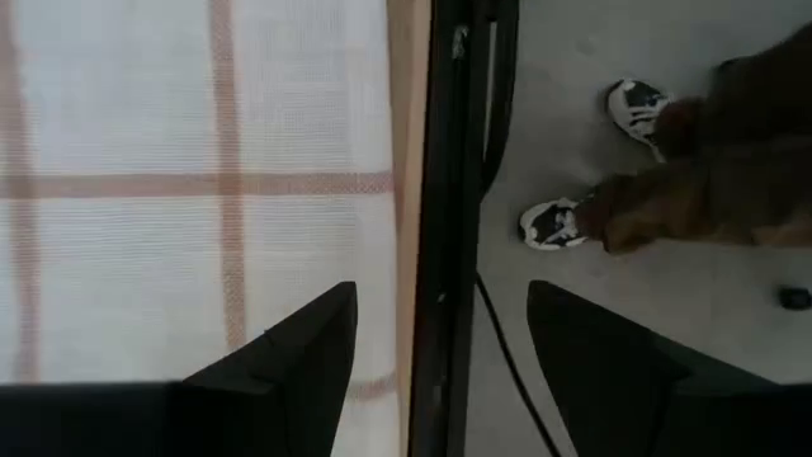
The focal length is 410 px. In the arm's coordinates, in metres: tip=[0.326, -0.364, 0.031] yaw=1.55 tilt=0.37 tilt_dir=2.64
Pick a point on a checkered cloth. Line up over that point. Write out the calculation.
Checkered cloth: pixel (196, 147)
Where the gripper would land: (429, 290)
Offset right in the image ≈ -0.069 m
Offset up in the image ≈ 0.045 m
Image right, in the arm's axes = (cos(yaw), sin(yaw)) = (cos(1.55), sin(1.55)) = (0.021, 1.000)
Image up, in the arm's axes = (-sin(yaw), cos(yaw)) = (-1.000, 0.021)
Move = offset right × image right + offset up × image up = -0.069 × (0.021, 1.000) + 0.045 × (-1.000, 0.021) = (-0.046, -0.068) m
Target = tip + move = (0.326, -0.364) + (-0.046, -0.068) = (0.280, -0.432) m
Distance to move = √((-0.046)² + (-0.068)²) = 0.082 m
Lined up before the move (within 0.02 m)? 0.082 ≥ 0.02, so no
